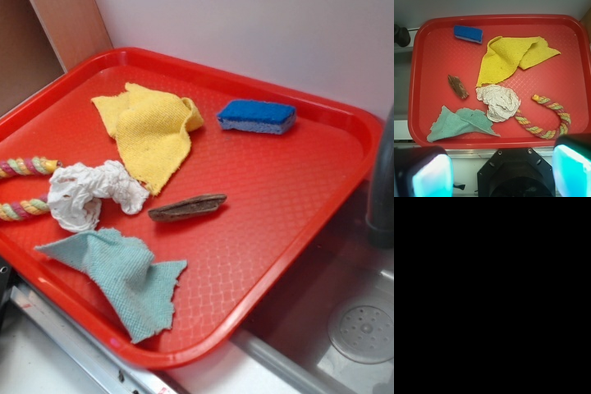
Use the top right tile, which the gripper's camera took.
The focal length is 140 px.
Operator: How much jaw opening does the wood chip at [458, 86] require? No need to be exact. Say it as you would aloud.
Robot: Twenty-four millimetres
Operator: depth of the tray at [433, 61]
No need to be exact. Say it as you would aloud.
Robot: Three hundred one millimetres
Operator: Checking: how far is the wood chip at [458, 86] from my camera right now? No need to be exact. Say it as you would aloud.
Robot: Two hundred eighty-two millimetres
